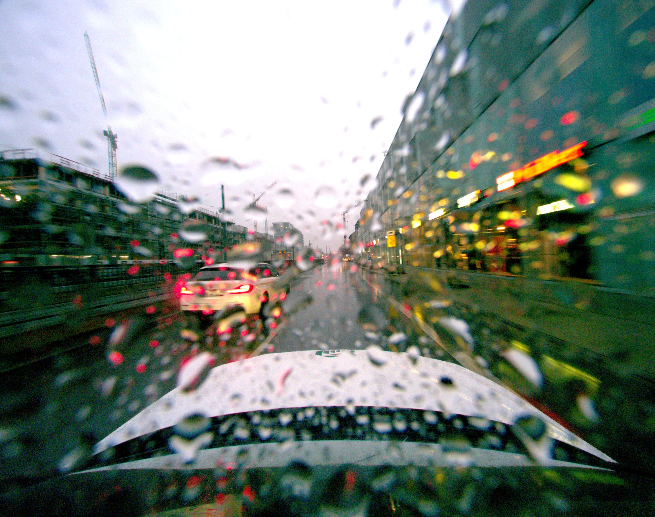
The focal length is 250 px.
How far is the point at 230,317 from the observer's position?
482 centimetres

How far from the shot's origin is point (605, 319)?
16.2 ft

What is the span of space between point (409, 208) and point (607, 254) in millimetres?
12194

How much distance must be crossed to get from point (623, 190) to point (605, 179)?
68 cm

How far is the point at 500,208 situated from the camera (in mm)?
19084

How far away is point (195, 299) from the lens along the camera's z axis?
4.82m

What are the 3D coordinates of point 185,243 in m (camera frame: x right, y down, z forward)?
(-2.87, -0.27, 4.82)

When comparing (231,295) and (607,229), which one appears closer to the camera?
(231,295)

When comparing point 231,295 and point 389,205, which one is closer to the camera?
point 231,295

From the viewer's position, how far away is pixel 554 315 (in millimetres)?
5563

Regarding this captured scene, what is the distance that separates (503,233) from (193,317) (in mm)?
21903

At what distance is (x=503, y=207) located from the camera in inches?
747

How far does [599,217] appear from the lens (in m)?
7.84

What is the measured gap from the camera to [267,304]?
6.74 meters

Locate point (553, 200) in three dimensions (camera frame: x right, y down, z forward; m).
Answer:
(8.52, -2.15, 9.45)

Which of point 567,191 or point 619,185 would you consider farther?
point 567,191

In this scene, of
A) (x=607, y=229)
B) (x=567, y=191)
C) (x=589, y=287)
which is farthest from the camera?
(x=567, y=191)

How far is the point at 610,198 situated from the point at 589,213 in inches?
23.4

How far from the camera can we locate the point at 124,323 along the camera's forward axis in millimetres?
5552

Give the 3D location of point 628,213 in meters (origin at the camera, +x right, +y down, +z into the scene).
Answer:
(8.50, -1.23, 7.03)

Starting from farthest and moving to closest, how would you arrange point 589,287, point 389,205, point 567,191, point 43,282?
point 389,205
point 567,191
point 589,287
point 43,282

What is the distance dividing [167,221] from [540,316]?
82.6 m

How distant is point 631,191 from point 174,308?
1213 centimetres
